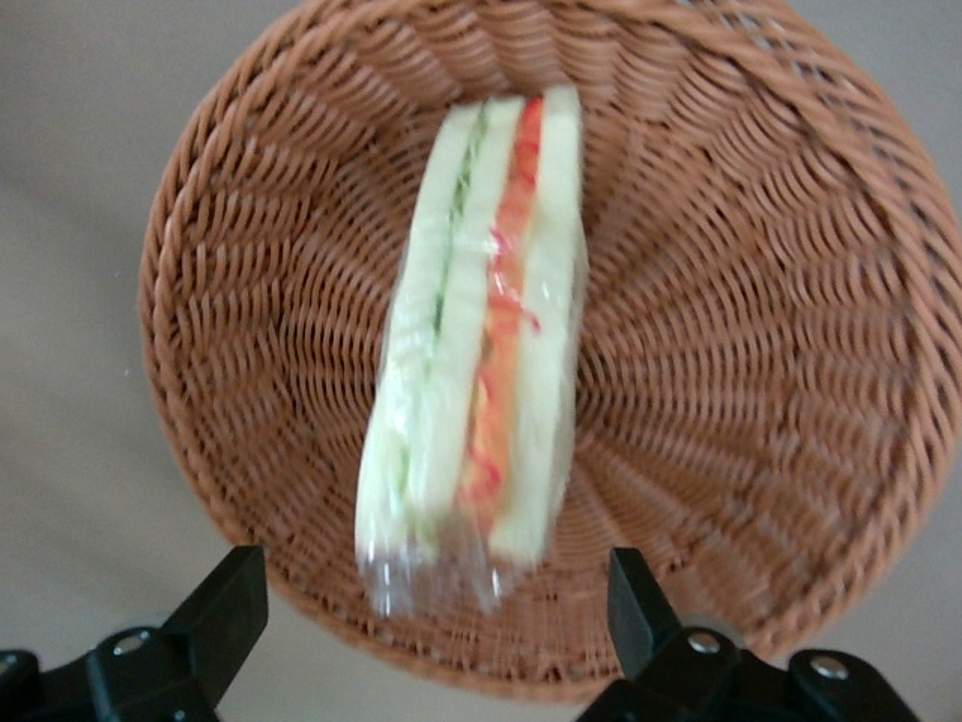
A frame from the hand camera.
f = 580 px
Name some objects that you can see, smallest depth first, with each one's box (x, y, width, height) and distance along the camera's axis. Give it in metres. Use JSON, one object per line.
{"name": "wrapped sandwich", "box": [355, 87, 231, 528], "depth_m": 0.144}
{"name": "brown wicker basket", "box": [140, 0, 822, 702], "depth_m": 0.231}

